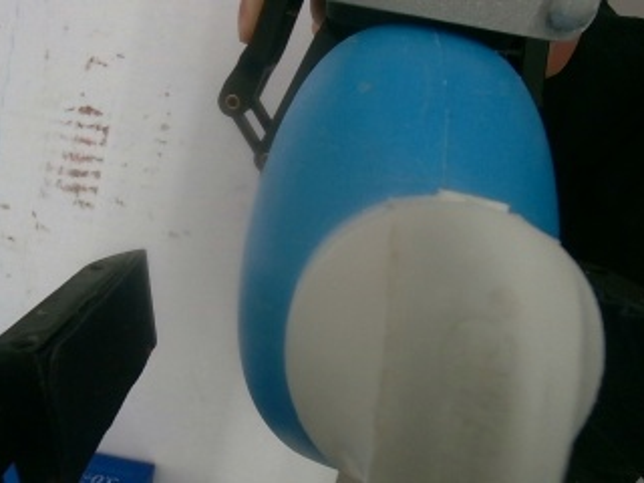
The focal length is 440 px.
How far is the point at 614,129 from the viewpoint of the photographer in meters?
0.381

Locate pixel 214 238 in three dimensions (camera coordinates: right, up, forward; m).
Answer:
(-0.079, 0.002, 0.316)

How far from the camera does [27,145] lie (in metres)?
0.300

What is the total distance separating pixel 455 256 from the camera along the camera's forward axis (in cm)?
6.6

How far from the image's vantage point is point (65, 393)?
0.065 metres

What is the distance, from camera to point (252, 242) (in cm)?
9.3

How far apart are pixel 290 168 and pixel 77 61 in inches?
11.34

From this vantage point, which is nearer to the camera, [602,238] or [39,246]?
[39,246]

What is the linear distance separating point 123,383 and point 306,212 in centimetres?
5.1

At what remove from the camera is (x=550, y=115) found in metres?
0.394

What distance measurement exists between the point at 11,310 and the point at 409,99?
349 millimetres

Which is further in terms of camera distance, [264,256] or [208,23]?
[208,23]

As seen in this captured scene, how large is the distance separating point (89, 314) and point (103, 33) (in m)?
0.296

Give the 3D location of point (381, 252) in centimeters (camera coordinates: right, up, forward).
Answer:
(0.9, -0.2, 6.8)

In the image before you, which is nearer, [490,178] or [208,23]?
[490,178]

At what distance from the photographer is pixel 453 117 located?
0.084 metres

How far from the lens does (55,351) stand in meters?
0.062
